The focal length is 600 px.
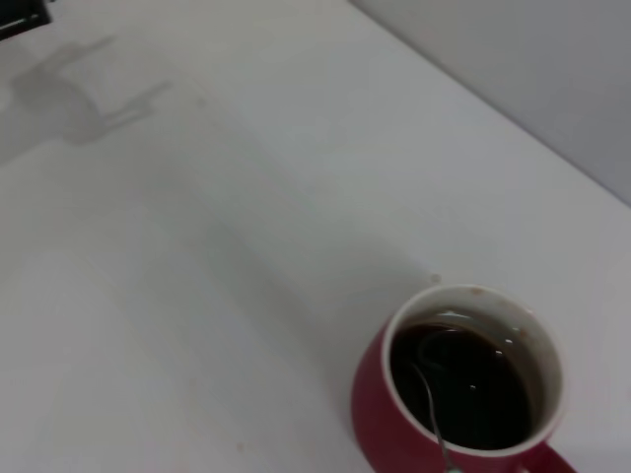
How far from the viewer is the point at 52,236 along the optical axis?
372 millimetres

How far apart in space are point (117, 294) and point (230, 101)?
0.563 ft

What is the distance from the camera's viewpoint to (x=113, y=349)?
33.5 cm

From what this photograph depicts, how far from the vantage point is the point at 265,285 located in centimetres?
36.4

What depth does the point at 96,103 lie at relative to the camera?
43.4 centimetres

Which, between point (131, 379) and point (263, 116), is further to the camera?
point (263, 116)

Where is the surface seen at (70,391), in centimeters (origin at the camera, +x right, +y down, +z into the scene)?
(-13.4, 8.2, 32.0)

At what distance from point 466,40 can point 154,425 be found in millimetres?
334

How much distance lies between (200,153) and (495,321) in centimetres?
23.6

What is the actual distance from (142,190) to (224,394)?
0.151 m

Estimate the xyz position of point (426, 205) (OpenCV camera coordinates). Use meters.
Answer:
(0.071, -0.022, 0.406)

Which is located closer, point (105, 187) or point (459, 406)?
point (459, 406)

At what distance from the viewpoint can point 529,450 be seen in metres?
0.234

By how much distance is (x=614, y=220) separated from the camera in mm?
411

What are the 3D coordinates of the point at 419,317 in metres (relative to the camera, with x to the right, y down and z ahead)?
(0.047, 0.039, 0.289)

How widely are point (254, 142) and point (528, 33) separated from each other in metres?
0.197

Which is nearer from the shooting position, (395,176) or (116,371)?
(116,371)

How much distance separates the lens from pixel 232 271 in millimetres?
367

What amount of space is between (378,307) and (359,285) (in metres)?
0.019

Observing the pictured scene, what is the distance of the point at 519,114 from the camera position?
446 mm

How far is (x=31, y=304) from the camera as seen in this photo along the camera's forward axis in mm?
346
